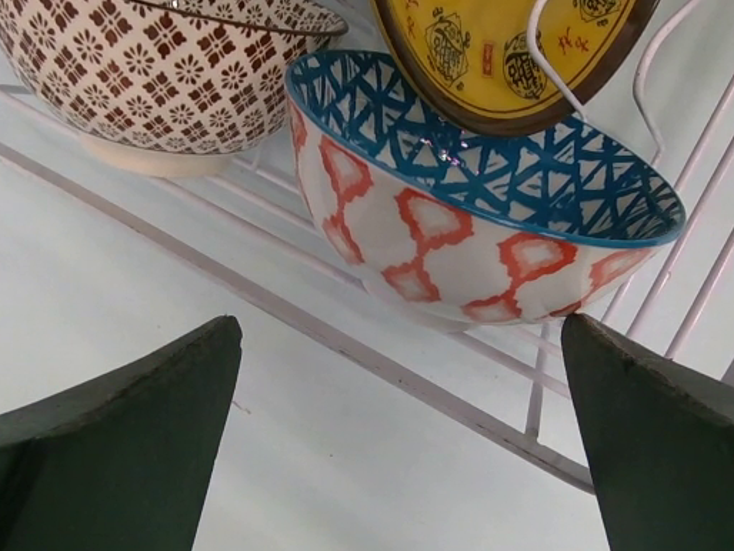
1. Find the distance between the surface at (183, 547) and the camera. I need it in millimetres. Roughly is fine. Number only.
117
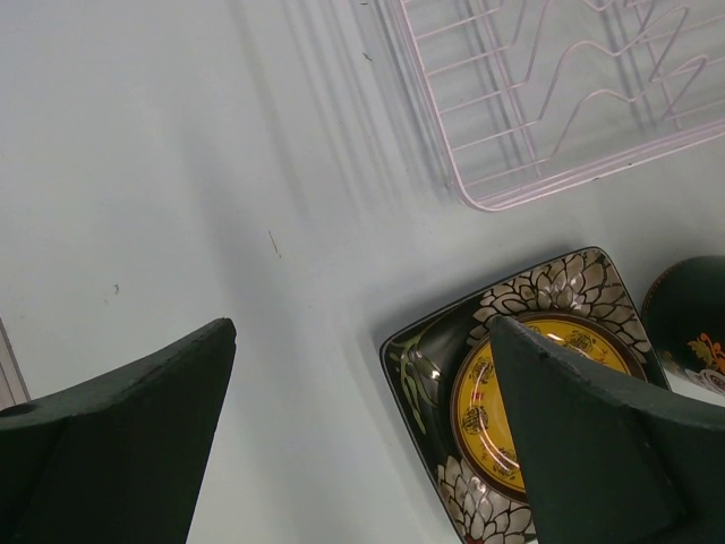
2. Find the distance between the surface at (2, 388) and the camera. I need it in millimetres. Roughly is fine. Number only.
373
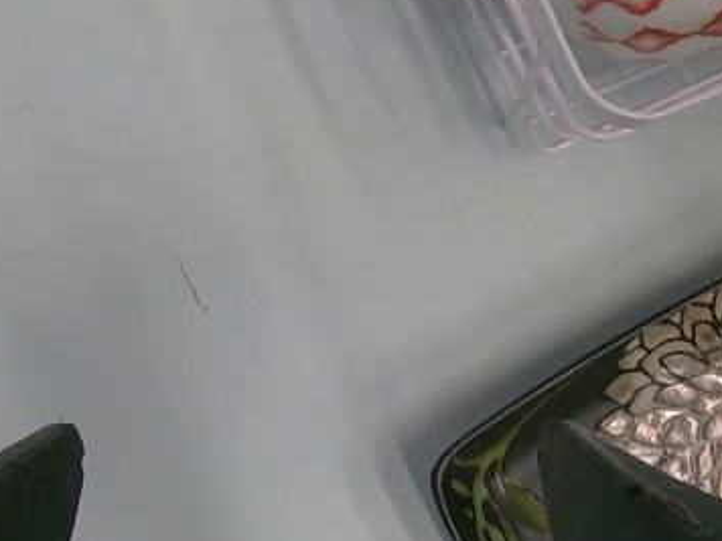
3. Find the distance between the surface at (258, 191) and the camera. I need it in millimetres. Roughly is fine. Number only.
335
